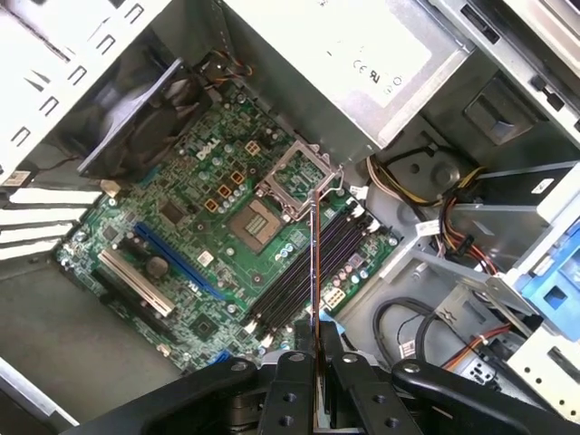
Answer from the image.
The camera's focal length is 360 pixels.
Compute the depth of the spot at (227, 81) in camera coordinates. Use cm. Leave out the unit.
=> 34.2
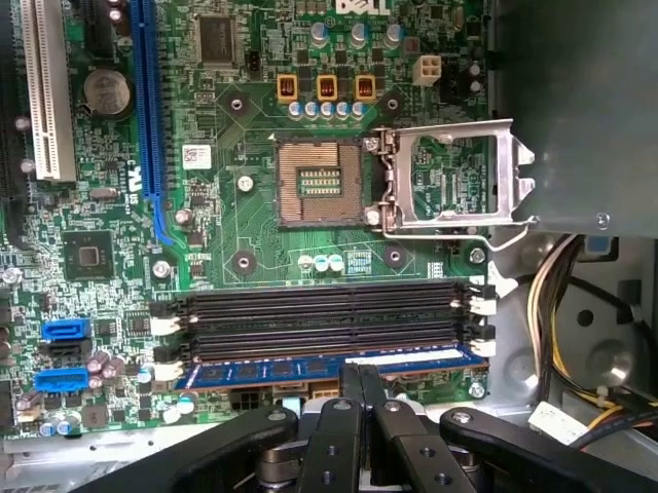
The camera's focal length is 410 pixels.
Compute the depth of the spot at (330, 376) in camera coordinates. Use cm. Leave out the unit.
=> 17.4
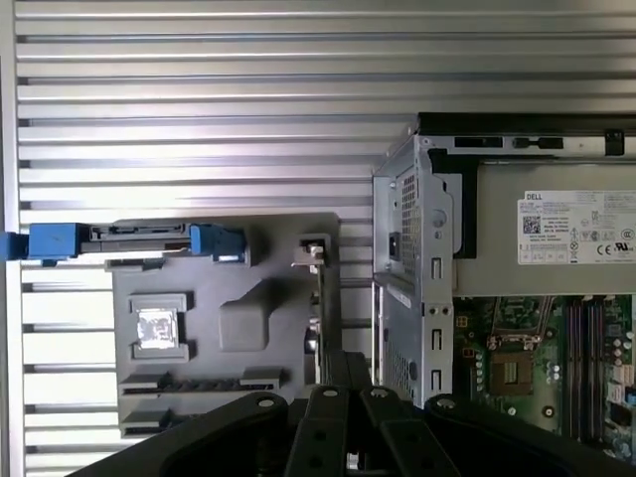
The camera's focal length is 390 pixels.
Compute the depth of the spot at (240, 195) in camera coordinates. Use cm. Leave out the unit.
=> 37.7
